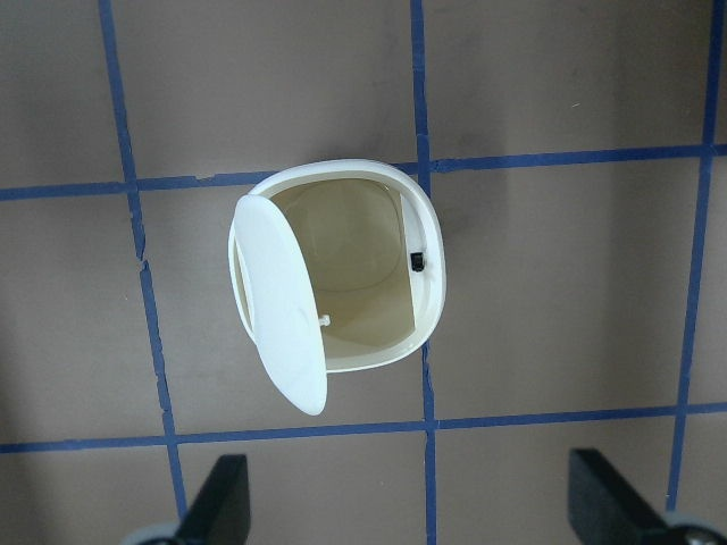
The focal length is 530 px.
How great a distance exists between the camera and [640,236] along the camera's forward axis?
45.2 cm

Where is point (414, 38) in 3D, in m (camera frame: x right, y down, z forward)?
(0.034, -0.181, 0.410)

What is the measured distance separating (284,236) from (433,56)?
0.815 ft

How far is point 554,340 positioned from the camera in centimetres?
47.6

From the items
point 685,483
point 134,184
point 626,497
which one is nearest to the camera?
point 626,497

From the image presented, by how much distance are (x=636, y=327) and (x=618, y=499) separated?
15.81 inches

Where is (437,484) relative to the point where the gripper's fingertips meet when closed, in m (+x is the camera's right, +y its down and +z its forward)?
(0.055, 0.151, 0.354)

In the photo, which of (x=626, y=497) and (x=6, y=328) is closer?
(x=626, y=497)

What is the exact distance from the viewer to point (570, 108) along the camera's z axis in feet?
1.394

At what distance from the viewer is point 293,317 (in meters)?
0.248

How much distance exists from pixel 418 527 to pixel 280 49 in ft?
1.515

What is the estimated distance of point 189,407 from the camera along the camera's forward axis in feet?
1.611

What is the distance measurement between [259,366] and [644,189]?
37.0 cm

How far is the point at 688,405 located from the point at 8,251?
63.1 centimetres

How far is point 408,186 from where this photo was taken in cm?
30.7

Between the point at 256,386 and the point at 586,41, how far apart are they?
40.6 cm

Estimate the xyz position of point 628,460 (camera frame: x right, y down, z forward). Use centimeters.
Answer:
(25.1, 18.6, 50.9)

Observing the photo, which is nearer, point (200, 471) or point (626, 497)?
point (626, 497)

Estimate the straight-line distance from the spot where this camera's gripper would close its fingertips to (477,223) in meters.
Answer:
0.316

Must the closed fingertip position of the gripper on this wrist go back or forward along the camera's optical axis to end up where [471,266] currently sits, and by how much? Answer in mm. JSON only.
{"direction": "forward", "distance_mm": 298}

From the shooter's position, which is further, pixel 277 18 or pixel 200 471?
pixel 200 471

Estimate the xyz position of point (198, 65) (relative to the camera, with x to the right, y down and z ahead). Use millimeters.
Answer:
(-136, -161, 413)

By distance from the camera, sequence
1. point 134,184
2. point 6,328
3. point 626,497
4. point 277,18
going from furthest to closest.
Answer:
1. point 6,328
2. point 134,184
3. point 277,18
4. point 626,497

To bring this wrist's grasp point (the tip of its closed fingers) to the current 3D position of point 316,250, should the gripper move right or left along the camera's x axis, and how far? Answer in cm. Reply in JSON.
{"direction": "left", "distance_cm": 5.7}

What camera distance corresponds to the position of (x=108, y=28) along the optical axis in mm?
403

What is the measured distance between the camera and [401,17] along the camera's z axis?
16.00 inches

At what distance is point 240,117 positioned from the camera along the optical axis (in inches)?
16.68
